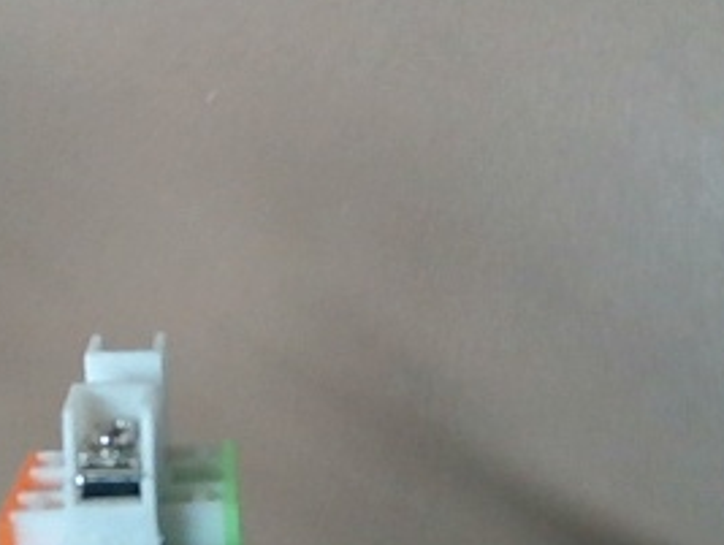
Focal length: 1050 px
distance from camera to the point at 126,231, in cm? Just the number.
26.2

distance from camera to the point at 424,527, in cm? Just the number.
29.2

distance from camera to the point at 375,432, in cm? Just the number.
28.3

distance from camera to the point at 454,253, in cm? Just the number.
27.0

distance from camera to the point at 28,33, in cm? Just the number.
24.7

